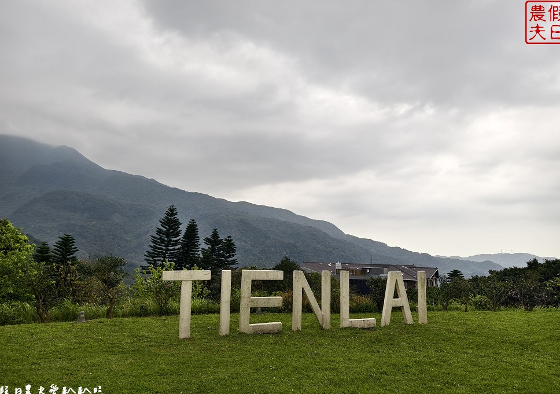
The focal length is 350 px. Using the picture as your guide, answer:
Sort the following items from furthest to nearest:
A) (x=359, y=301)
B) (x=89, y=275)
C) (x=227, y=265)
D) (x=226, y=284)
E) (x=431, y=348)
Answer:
(x=227, y=265)
(x=89, y=275)
(x=359, y=301)
(x=226, y=284)
(x=431, y=348)

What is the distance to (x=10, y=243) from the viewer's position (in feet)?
42.3

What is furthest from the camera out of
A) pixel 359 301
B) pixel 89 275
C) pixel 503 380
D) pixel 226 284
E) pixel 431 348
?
pixel 89 275

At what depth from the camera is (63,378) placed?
511cm

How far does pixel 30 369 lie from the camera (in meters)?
5.48

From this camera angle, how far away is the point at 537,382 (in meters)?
5.06

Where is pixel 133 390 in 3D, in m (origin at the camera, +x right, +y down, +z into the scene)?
(-1.97, 2.61, 4.69)

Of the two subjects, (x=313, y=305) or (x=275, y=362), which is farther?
(x=313, y=305)

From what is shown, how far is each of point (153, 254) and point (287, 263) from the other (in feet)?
53.4

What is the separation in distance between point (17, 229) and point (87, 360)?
10393 millimetres

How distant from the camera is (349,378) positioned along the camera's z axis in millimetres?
5213

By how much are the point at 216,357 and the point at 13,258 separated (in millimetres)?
10345

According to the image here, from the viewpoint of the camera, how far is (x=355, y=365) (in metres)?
5.79

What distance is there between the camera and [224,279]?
8260 millimetres

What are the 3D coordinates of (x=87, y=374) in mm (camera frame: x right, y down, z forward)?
(-2929, 2694, 5296)

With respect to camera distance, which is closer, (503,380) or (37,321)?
(503,380)

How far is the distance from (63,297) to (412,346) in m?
11.0

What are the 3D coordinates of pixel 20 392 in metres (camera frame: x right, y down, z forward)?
(-3.45, 2.60, 4.64)

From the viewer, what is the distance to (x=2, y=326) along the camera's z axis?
903cm

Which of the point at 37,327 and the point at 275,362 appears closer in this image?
the point at 275,362

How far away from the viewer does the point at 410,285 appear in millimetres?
35249

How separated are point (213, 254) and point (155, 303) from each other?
2245 cm

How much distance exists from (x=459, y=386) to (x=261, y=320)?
6.48 meters
